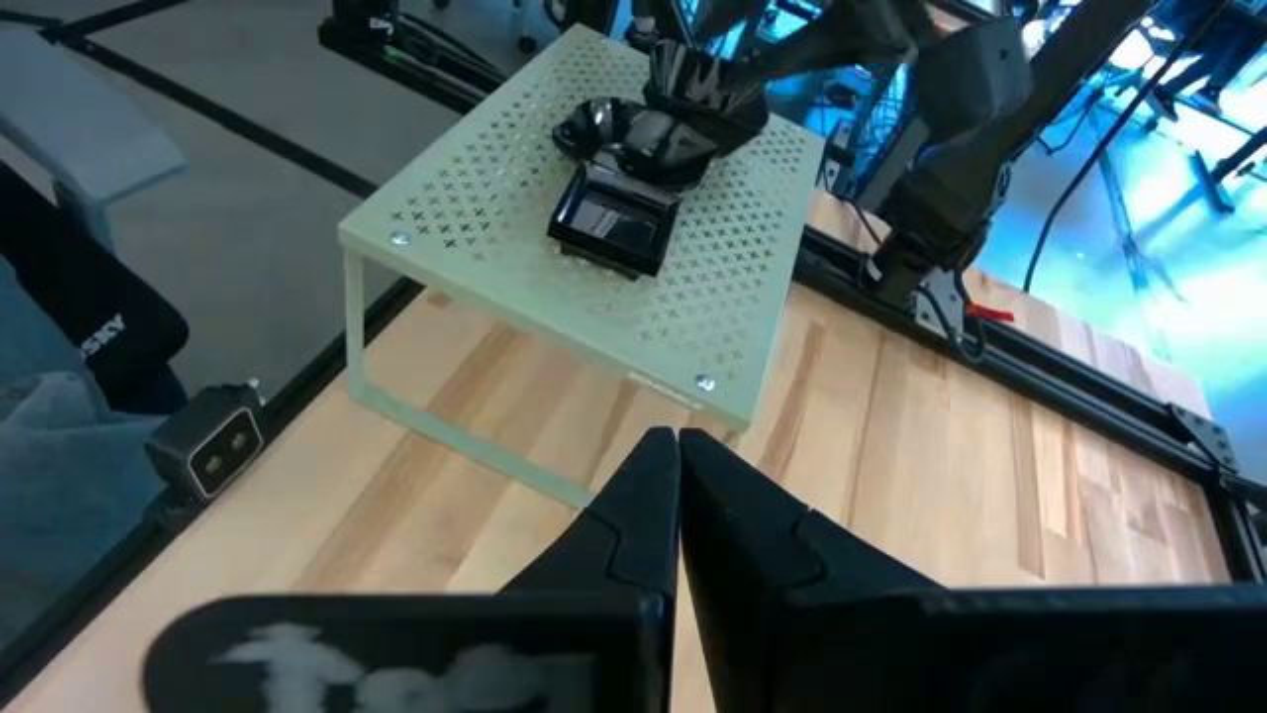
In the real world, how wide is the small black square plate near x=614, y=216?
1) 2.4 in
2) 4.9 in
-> 1
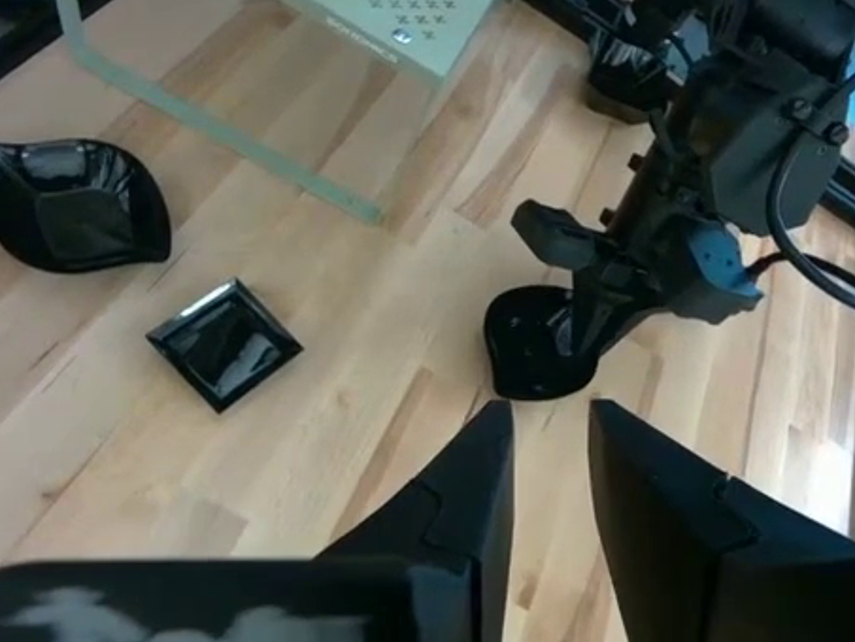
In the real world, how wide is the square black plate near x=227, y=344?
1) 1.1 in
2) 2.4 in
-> 2
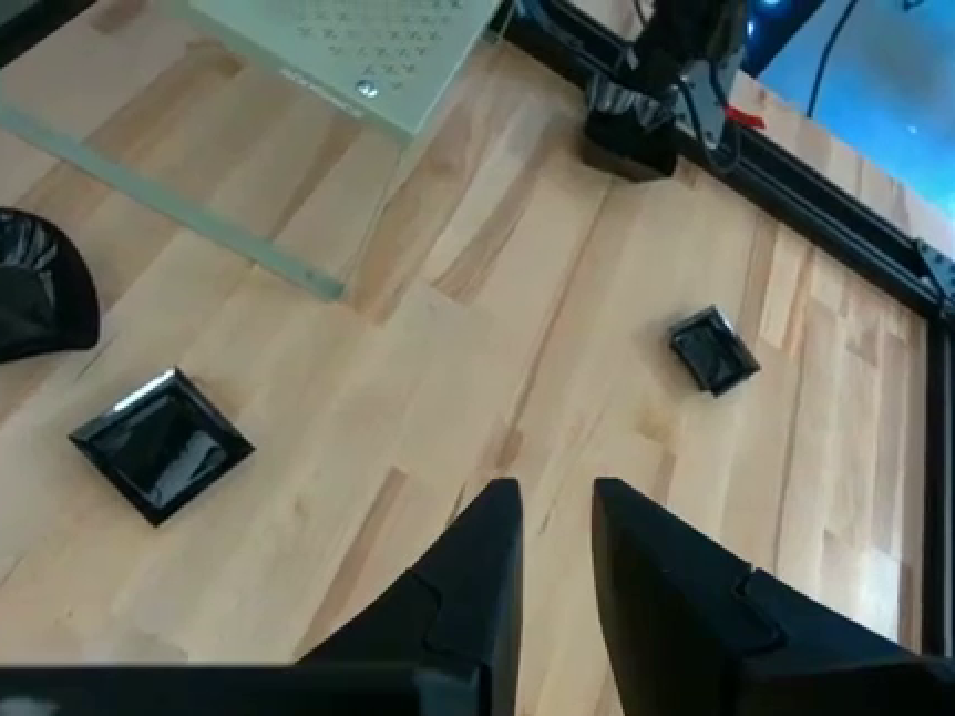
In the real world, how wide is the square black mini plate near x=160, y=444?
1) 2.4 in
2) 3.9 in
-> 1
